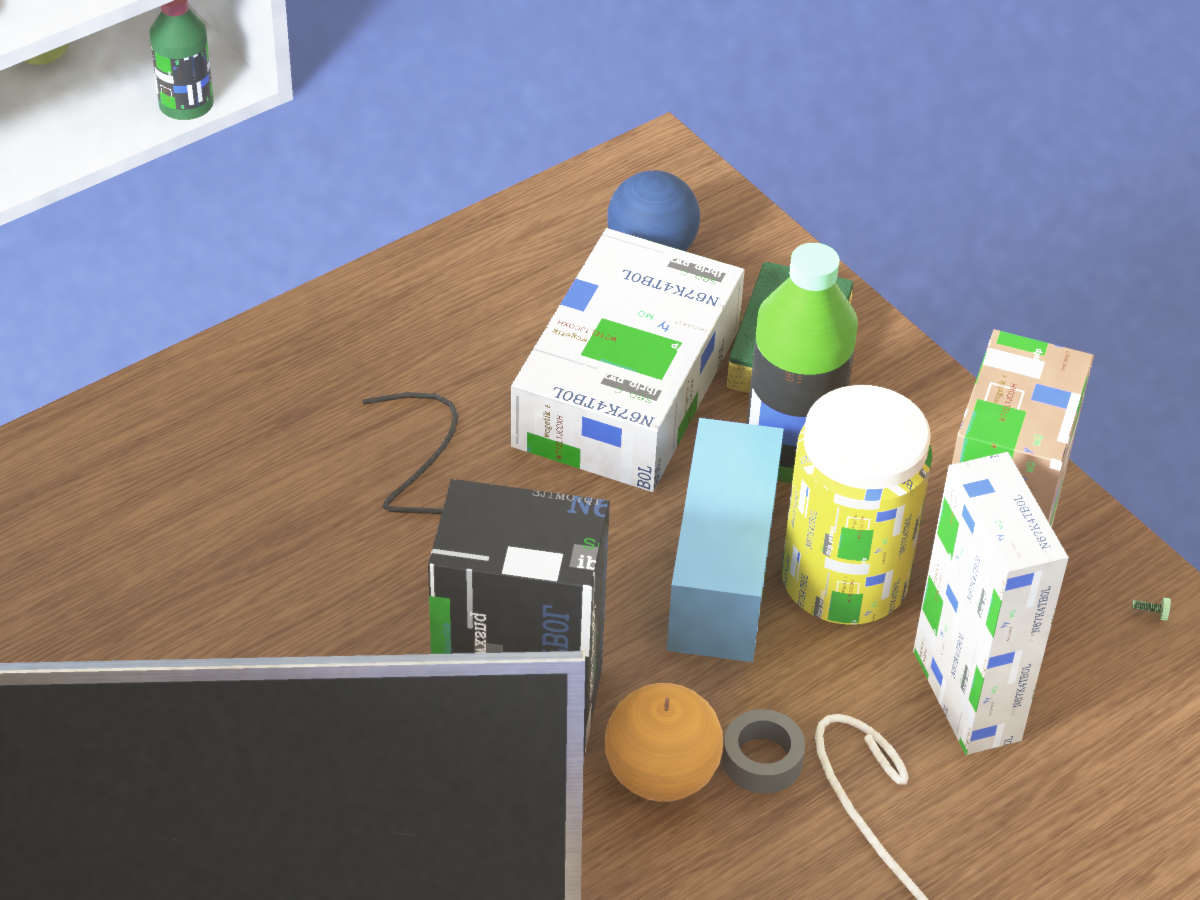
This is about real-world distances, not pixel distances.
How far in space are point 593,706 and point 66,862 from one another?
1.127 feet

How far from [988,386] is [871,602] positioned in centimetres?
16.2

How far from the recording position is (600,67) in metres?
2.94

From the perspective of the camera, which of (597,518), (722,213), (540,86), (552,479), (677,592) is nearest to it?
(597,518)

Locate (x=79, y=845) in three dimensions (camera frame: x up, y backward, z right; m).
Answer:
(-0.214, -1.371, -0.281)

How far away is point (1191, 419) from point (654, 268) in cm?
101.9

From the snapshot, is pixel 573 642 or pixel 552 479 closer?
pixel 573 642

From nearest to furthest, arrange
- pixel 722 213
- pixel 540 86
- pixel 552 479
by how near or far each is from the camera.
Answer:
pixel 552 479 → pixel 722 213 → pixel 540 86

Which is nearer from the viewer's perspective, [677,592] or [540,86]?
[677,592]

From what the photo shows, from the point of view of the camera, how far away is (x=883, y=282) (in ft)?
8.89

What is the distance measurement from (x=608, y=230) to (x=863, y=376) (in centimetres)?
20.4

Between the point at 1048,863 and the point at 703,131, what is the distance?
4.937 ft

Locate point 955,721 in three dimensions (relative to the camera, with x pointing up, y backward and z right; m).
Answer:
(-0.166, -1.553, 0.217)

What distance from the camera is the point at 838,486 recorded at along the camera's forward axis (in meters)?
1.52

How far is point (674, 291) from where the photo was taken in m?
1.73

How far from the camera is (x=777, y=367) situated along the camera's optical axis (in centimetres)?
162.3

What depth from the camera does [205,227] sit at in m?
2.74

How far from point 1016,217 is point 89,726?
1.68 metres

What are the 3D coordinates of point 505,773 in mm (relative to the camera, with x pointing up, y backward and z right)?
(-173, -1358, -51)

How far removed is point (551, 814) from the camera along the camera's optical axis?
1.38 metres

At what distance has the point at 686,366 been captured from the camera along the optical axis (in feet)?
5.52

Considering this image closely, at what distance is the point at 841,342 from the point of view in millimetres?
1610

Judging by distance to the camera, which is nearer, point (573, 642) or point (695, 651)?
point (573, 642)
